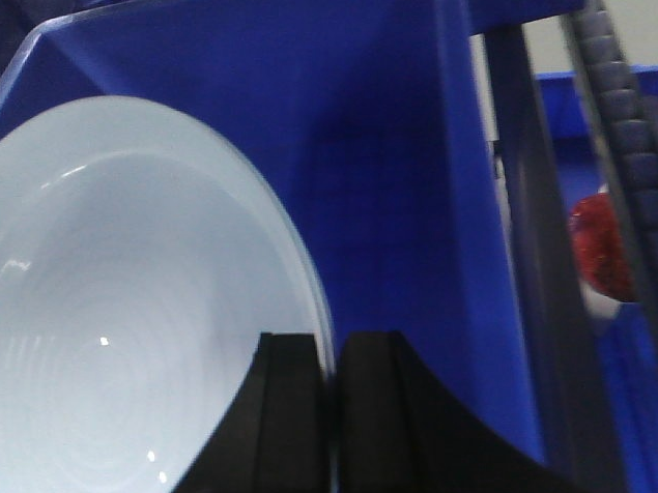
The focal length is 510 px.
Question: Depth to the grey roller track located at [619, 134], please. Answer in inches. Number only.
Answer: 17.5

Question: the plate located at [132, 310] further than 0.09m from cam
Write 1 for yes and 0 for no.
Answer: 1

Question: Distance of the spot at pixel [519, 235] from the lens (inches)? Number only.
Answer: 14.8

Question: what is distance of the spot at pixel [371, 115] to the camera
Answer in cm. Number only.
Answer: 47.1

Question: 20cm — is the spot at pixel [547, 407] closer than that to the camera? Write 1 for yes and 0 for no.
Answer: 0

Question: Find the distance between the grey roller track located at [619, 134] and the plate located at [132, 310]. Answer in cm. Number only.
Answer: 43.2

